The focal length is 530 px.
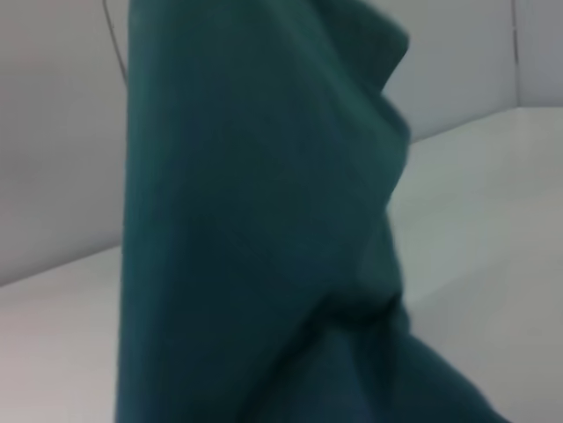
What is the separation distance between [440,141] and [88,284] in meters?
0.619

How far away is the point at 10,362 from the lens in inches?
17.41

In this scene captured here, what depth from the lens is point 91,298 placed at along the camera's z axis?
547 millimetres

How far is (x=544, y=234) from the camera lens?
0.493 m

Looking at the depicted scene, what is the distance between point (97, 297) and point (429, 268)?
0.330 meters

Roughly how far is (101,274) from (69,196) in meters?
0.107

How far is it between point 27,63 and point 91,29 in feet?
0.264

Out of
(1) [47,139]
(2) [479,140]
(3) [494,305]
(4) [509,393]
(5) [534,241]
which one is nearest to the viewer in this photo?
(4) [509,393]

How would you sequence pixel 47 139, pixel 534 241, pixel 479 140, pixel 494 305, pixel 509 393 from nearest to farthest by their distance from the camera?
1. pixel 509 393
2. pixel 494 305
3. pixel 534 241
4. pixel 47 139
5. pixel 479 140

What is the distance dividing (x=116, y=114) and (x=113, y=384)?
36.8 centimetres

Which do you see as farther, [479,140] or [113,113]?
[479,140]

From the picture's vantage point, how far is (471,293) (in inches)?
16.27

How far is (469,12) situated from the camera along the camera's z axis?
0.925 metres

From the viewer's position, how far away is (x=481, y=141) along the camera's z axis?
869 millimetres

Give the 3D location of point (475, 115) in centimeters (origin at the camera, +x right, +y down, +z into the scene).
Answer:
(34.7, -17.8, 98.8)

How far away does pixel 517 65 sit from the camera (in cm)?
100.3

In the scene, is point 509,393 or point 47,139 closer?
point 509,393

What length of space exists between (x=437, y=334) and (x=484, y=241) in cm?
17.1

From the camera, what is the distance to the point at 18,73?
1.924ft

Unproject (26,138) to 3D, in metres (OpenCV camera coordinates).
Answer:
(-0.292, -0.083, 0.604)

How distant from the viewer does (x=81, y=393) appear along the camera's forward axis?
0.379 metres

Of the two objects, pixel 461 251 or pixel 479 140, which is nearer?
pixel 461 251

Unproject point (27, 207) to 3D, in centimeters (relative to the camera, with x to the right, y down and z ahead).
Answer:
(-29.9, -0.6, 62.0)
